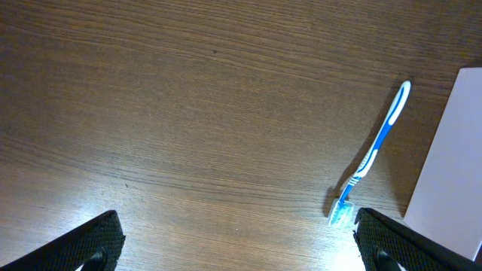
Question: Would the square white-walled cardboard container @ (444, 211) mostly fit inside a crop of the image's right half?
Answer: yes

Question: Does hugging the left side of the frame give more or less clearance from the square white-walled cardboard container @ (444, 211) than hugging the right side?
Answer: more

